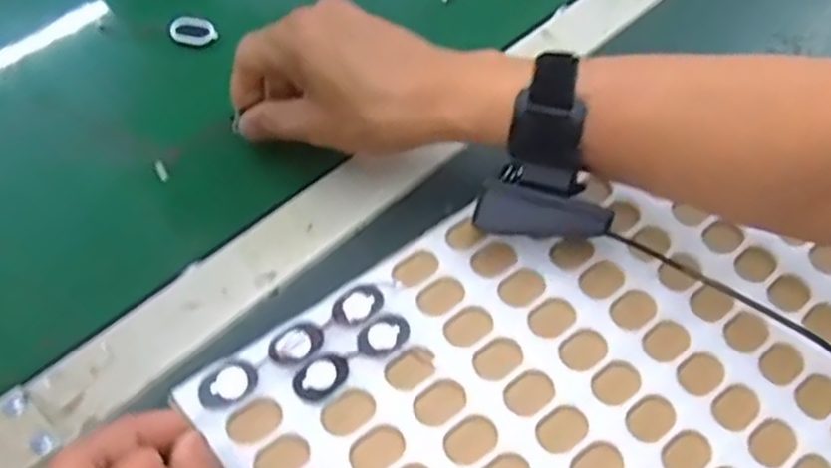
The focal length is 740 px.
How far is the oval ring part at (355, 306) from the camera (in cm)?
38.9
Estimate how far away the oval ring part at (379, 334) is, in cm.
38.0
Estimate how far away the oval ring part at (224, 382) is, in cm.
35.9
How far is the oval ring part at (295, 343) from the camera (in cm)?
37.2
